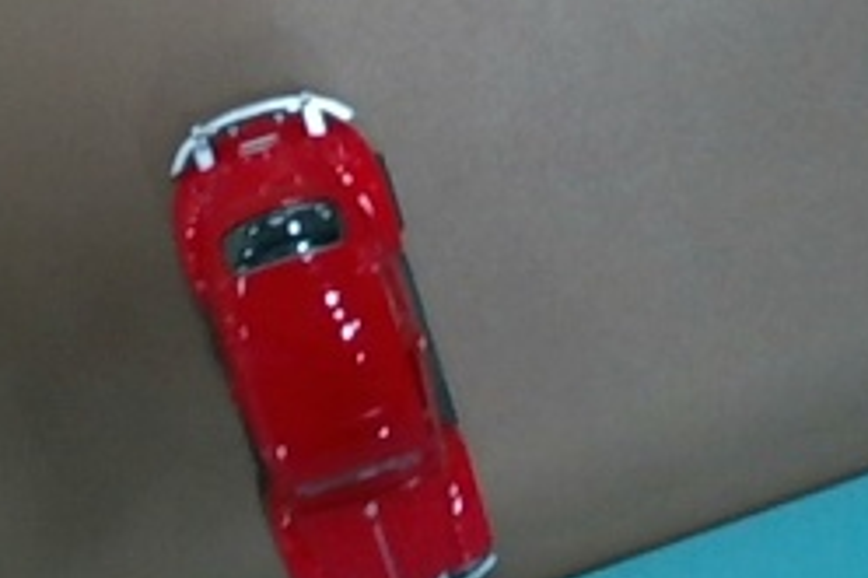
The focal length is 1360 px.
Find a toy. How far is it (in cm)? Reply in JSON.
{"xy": [288, 218], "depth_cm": 26.6}
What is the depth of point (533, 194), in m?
0.296
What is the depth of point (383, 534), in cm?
28.0
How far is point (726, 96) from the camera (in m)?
0.291
